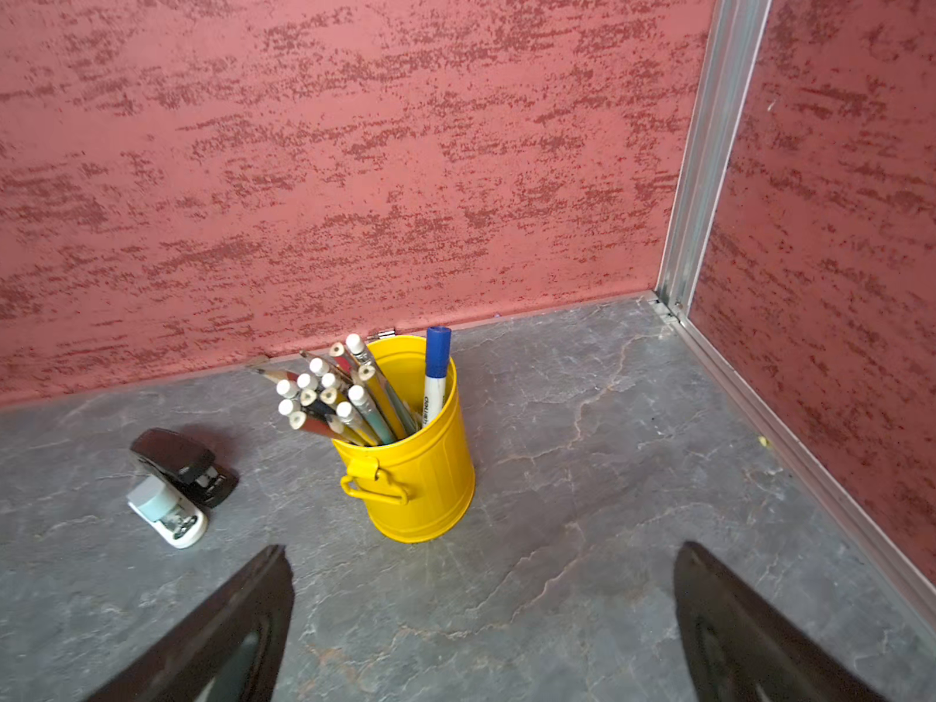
- Is the yellow pen cup near (x=409, y=474) less than 0.2 m away from the gripper tips or not?
(a) Yes (b) No
- (a)
